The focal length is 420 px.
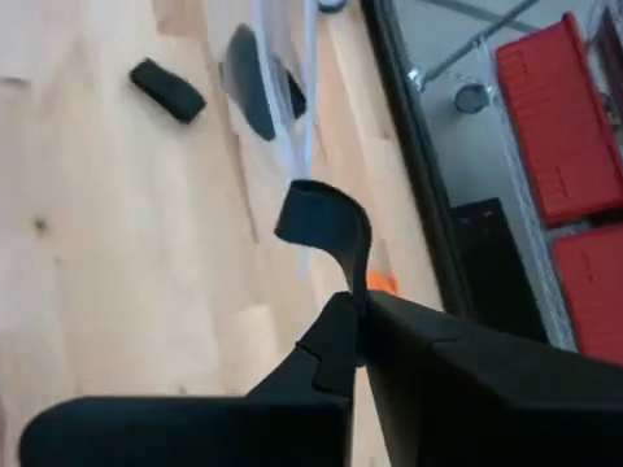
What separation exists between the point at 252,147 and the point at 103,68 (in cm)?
11.9

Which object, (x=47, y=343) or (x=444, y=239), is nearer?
(x=47, y=343)

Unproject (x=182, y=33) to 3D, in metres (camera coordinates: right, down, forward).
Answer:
(-0.103, -0.160, 0.335)

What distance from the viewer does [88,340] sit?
0.819ft

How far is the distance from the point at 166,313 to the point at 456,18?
2.076 meters

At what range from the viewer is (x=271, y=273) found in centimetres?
32.3

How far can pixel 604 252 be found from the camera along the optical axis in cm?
105.6

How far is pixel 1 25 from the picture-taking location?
26.8 centimetres

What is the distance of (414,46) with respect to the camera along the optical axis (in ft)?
5.536

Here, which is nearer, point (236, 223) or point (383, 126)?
point (236, 223)

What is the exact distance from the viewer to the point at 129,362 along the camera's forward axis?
257mm

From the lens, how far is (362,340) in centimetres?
9.1

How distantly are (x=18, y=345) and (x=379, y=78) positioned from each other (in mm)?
391

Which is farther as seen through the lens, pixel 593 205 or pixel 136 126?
pixel 593 205

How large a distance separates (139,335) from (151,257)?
0.051 m

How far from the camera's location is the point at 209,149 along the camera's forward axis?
322 millimetres

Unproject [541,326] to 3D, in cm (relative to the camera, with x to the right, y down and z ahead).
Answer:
(40.2, 16.2, 72.6)

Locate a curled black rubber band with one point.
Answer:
[326,227]
